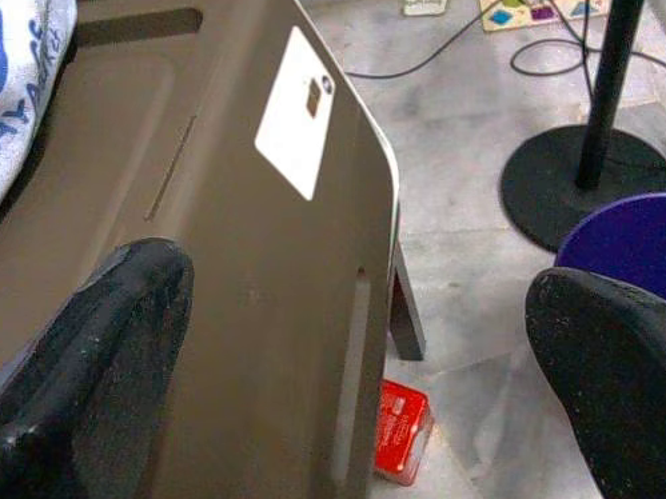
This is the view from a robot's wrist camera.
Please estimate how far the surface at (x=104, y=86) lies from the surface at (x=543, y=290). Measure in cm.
29.2 centimetres

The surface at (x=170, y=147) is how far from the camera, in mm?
248 millimetres

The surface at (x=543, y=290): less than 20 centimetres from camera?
yes

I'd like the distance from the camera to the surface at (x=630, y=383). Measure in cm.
7.3 centimetres

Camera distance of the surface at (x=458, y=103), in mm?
1172 millimetres

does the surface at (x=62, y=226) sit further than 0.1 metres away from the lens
yes

